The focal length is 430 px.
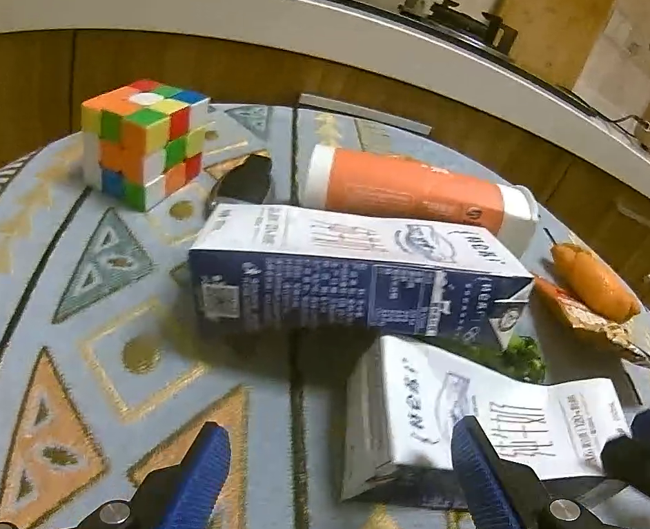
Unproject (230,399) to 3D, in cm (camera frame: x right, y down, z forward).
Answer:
(-3.7, 5.2, 15.8)

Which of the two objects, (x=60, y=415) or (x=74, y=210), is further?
(x=74, y=210)

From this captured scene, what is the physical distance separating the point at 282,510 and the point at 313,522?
1.2cm

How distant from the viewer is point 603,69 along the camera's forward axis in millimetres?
955

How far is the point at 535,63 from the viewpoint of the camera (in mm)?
924

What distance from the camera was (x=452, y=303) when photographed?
0.153m

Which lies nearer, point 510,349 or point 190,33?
point 510,349

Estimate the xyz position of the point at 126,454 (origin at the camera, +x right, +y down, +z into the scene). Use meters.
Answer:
(-0.072, 0.065, 0.129)

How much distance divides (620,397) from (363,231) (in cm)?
20.5

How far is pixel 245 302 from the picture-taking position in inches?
5.82

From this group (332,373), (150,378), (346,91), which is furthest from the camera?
(346,91)

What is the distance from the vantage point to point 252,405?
0.159 metres

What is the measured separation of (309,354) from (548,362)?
147 mm

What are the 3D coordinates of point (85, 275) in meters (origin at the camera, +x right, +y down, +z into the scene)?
(-0.116, 0.002, 0.184)

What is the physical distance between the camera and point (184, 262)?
20.7 cm

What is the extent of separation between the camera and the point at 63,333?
0.157 meters

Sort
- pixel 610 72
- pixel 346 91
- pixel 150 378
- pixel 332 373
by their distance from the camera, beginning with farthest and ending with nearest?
1. pixel 610 72
2. pixel 346 91
3. pixel 332 373
4. pixel 150 378

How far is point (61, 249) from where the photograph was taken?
0.190 meters

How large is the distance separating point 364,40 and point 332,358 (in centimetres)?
30.6

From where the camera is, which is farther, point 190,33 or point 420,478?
point 190,33

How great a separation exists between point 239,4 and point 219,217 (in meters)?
0.257

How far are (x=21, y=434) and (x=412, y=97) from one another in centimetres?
42.6

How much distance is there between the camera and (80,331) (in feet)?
0.526
